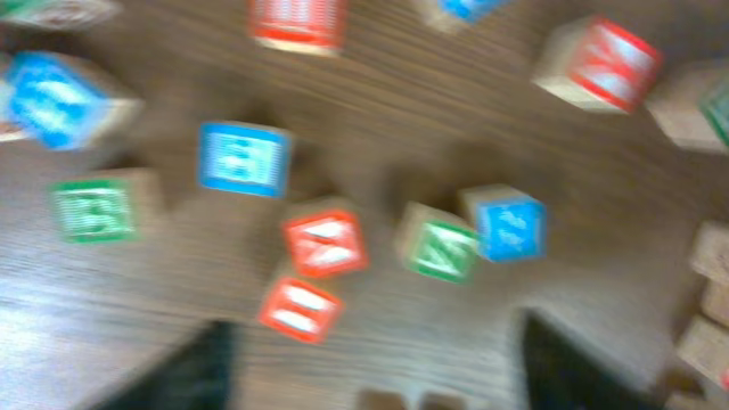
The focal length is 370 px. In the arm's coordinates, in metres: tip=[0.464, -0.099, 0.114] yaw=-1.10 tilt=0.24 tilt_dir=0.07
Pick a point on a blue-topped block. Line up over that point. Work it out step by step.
Blue-topped block: pixel (246, 148)
Spot straight below the gripper: (345, 230)
Offset right in the picture ≈ -0.045 m
Offset up in the picture ≈ 0.040 m
Picture right, in the arm's axes = (cos(yaw), sin(yaw)) = (cos(-1.10), sin(-1.10)) = (0.454, -0.891)
Picture up, in the arm's axes = (-sin(yaw), cos(yaw)) = (0.891, 0.454)
Move = offset right × picture right + offset up × picture up = -0.045 × (0.454, -0.891) + 0.040 × (0.891, 0.454) = (0.015, 0.058) m
Target = tip + move = (0.464, -0.099) + (0.015, 0.058) = (0.479, -0.041) m
Distance to move = √(0.015² + 0.058²) = 0.060 m
Lined up before the move (within 0.02 m)? 0.060 ≥ 0.02, so no
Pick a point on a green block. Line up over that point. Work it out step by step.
Green block: pixel (92, 201)
Spot straight below the gripper: (345, 230)
Offset right in the picture ≈ -0.115 m
Offset up in the picture ≈ 0.016 m
Picture right, in the arm's axes = (cos(yaw), sin(yaw)) = (cos(-1.10), sin(-1.10)) = (0.454, -0.891)
Picture up, in the arm's axes = (-sin(yaw), cos(yaw)) = (0.891, 0.454)
Move = offset right × picture right + offset up × picture up = -0.115 × (0.454, -0.891) + 0.016 × (0.891, 0.454) = (-0.038, 0.110) m
Target = tip + move = (0.464, -0.099) + (-0.038, 0.110) = (0.426, 0.011) m
Distance to move = √((-0.038)² + 0.110²) = 0.116 m
Lined up before the move (within 0.02 m)? 0.116 ≥ 0.02, so no
